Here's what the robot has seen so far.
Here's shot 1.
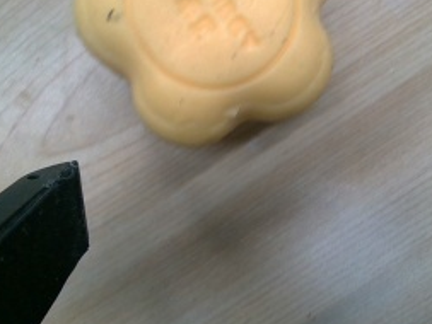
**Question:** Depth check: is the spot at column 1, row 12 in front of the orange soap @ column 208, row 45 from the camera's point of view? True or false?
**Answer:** False.

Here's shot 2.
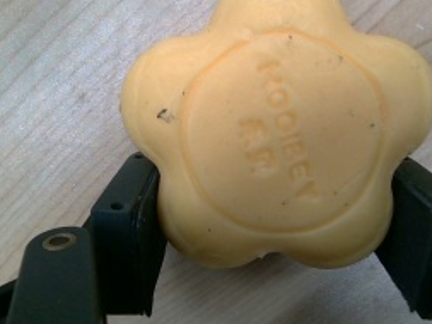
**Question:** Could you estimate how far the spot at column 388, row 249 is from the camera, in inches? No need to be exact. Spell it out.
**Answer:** Three inches.

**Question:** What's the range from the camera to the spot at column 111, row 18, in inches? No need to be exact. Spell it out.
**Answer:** Four inches.

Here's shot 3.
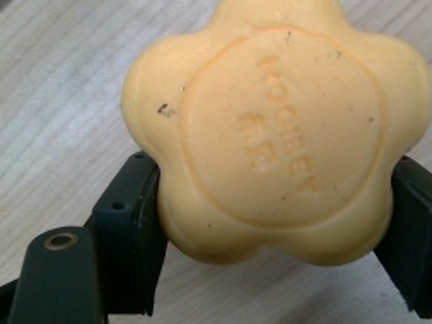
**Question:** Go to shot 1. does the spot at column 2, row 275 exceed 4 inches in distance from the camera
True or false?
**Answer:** False.

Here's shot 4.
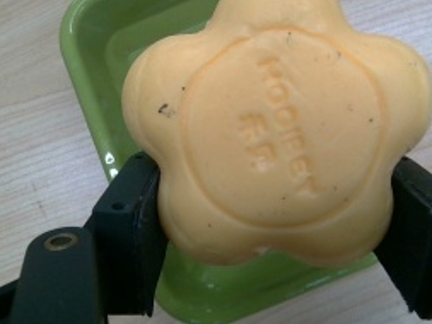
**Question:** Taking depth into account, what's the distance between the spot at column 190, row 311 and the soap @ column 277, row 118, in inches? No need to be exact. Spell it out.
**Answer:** Three inches.

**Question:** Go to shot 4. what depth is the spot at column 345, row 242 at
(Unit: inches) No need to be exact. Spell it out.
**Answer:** Three inches.

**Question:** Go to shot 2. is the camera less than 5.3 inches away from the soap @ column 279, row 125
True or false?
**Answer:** True.

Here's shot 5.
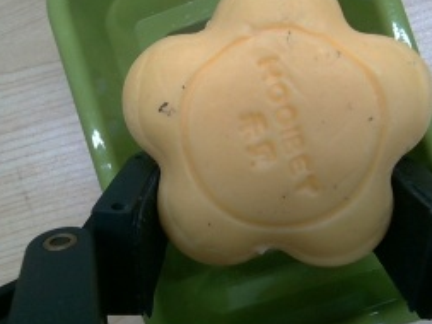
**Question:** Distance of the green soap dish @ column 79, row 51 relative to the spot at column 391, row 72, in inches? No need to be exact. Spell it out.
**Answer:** Three inches.

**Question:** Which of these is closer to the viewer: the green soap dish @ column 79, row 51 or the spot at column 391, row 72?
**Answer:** The spot at column 391, row 72.

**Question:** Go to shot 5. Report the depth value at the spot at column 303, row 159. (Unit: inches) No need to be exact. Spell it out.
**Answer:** Three inches.

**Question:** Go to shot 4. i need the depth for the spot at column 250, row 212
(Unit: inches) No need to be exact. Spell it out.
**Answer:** Three inches.

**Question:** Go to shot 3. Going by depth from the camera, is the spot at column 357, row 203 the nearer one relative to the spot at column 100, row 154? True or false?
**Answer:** True.

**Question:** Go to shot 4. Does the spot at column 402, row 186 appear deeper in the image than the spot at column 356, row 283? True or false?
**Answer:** False.

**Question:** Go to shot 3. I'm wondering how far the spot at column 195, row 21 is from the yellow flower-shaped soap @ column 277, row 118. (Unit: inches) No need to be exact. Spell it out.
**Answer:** Three inches.

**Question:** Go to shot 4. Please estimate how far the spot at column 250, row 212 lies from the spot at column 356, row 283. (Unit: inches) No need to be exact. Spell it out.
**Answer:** Four inches.

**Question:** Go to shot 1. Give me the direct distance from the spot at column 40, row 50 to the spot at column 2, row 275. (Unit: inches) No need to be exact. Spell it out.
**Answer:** Three inches.

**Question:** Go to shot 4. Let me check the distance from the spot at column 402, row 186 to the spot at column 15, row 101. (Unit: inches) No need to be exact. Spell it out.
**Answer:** Seven inches.

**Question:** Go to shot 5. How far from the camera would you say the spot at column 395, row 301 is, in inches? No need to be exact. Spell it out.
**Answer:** Four inches.

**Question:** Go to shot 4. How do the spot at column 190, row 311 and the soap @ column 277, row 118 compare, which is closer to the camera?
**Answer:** The soap @ column 277, row 118.

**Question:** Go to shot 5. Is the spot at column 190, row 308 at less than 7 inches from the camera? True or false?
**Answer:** True.

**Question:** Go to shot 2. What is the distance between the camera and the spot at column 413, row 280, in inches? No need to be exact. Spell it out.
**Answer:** Three inches.

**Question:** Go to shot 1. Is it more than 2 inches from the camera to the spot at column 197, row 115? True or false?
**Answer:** True.

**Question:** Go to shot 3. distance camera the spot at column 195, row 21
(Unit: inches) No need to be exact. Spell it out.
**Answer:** Five inches.

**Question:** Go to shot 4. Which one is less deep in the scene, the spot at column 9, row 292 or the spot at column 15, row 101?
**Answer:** The spot at column 9, row 292.

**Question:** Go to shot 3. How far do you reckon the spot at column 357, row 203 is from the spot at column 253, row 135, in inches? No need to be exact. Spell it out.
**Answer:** One inch.

